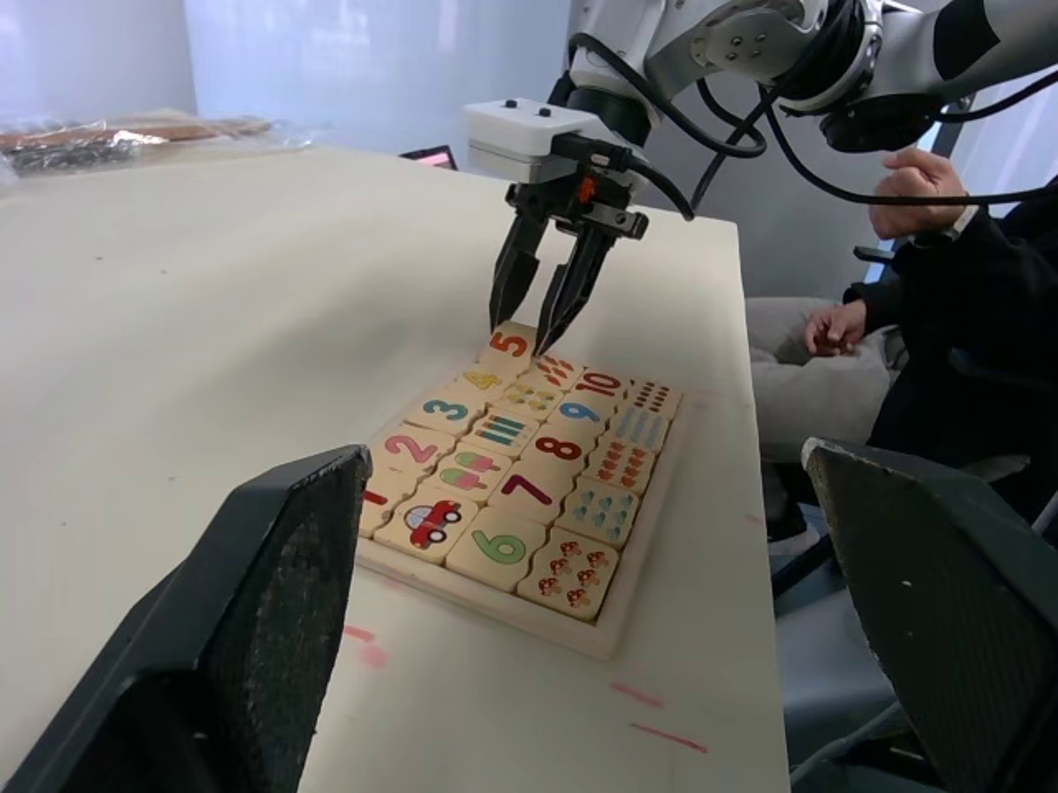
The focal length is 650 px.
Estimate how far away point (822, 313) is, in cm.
116.2
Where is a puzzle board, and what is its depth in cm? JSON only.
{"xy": [519, 483], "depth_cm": 27.4}
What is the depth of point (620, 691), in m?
0.197
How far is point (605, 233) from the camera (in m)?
0.355
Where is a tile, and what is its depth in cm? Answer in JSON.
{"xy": [498, 546], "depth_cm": 24.0}
